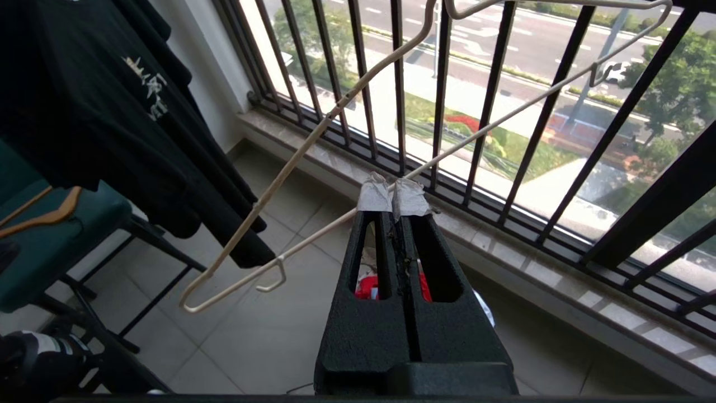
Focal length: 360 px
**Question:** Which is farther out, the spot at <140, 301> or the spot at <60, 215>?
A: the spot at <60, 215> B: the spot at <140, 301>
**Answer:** B: the spot at <140, 301>

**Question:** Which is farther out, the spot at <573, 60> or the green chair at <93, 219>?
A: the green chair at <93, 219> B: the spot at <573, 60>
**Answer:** A: the green chair at <93, 219>

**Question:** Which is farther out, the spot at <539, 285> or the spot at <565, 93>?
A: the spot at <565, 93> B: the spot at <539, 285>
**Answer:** B: the spot at <539, 285>

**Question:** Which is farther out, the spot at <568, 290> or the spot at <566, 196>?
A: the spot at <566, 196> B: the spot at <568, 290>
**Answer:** B: the spot at <568, 290>

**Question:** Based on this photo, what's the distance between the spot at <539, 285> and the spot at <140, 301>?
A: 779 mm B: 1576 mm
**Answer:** B: 1576 mm

